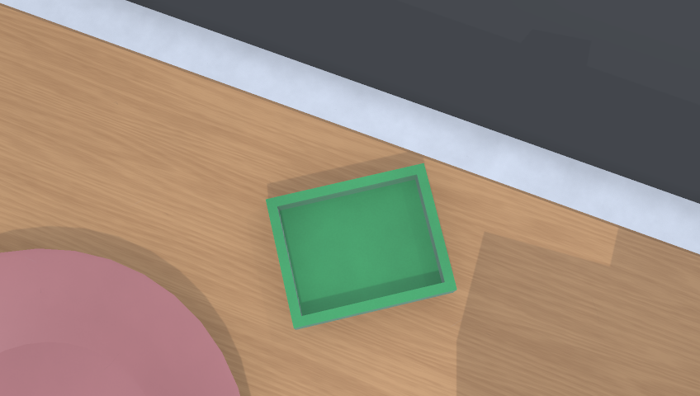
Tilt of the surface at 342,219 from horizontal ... 0°
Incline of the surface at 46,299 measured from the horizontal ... 25°
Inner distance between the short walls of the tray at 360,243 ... 7.9 cm
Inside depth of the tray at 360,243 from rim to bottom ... 1.2 cm
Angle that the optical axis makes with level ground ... 78°
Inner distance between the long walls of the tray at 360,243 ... 6.1 cm
